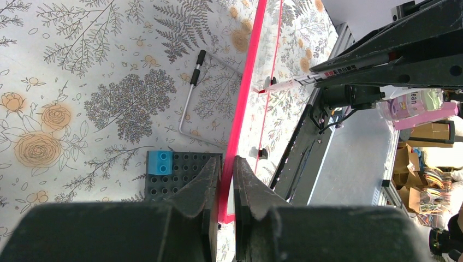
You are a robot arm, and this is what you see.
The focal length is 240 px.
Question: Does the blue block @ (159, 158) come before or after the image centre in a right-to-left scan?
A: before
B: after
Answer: B

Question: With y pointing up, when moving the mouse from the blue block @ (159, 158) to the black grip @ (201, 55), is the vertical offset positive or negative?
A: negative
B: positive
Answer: B

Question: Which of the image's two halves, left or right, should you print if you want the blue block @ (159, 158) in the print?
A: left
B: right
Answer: A

